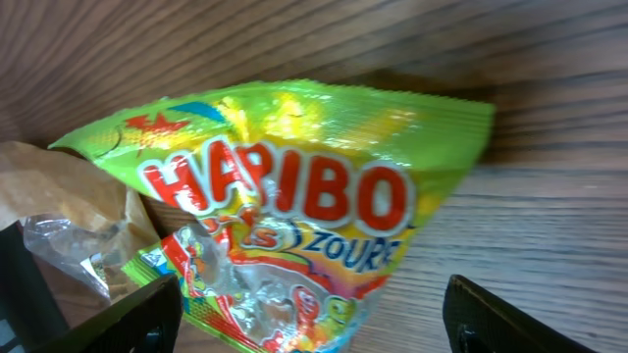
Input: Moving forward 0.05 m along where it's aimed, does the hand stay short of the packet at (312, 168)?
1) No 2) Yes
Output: 1)
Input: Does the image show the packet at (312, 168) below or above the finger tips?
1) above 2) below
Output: 1)
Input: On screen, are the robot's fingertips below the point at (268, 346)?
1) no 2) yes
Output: 1)
